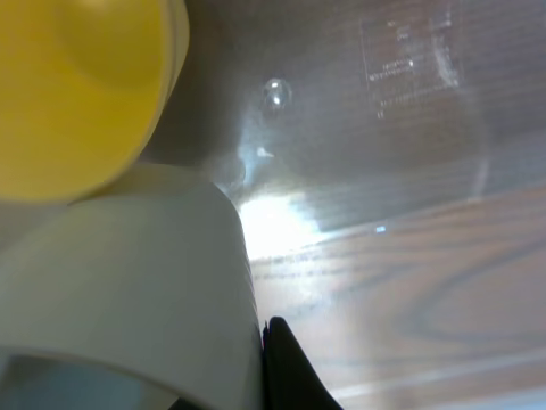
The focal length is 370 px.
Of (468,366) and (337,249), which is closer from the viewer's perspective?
(337,249)

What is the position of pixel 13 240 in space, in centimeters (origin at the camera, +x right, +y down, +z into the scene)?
(-13.9, 1.9, 18.8)

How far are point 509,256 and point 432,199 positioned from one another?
0.061 meters

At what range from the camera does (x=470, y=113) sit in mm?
172

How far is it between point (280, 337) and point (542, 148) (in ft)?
0.562

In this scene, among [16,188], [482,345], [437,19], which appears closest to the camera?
[16,188]

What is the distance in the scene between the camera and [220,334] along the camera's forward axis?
0.071 metres

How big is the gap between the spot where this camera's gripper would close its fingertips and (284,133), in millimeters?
102

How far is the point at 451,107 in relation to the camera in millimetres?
170

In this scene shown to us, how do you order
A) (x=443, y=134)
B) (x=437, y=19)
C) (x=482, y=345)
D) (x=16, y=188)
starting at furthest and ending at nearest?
1. (x=482, y=345)
2. (x=443, y=134)
3. (x=437, y=19)
4. (x=16, y=188)

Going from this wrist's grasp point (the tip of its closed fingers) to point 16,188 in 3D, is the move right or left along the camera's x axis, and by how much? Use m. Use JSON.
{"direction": "left", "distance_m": 0.058}

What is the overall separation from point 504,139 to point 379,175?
0.059 metres

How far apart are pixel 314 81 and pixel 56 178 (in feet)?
0.365

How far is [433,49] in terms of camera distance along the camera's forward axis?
0.521 feet

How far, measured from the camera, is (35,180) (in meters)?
0.092

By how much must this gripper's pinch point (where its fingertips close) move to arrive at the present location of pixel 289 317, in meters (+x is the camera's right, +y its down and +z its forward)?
(0.016, 0.032, 0.125)

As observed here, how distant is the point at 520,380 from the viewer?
25.4 centimetres

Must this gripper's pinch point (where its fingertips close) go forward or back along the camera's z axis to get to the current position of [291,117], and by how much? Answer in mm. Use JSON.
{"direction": "forward", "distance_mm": 73}

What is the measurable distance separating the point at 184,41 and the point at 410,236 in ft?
0.477

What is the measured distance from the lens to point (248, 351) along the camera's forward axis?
7.4 cm

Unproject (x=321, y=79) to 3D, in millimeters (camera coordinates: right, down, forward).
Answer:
(21, -54, 161)

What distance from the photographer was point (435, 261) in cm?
20.8

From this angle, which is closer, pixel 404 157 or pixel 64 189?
pixel 64 189

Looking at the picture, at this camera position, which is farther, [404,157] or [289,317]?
[289,317]

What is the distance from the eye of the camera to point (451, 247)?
204 mm

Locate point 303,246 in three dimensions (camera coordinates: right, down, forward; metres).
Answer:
(0.016, 0.022, 0.198)

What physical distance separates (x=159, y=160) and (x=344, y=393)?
0.196 m
